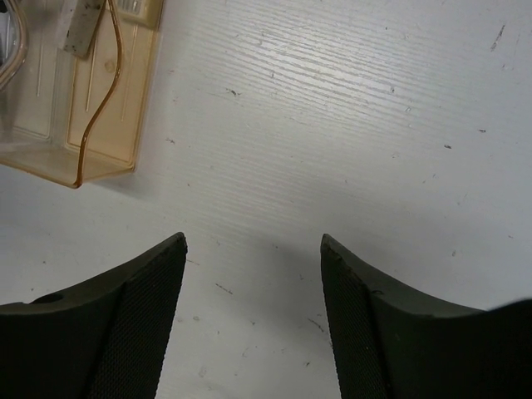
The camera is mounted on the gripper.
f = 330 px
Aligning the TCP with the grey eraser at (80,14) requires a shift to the left.
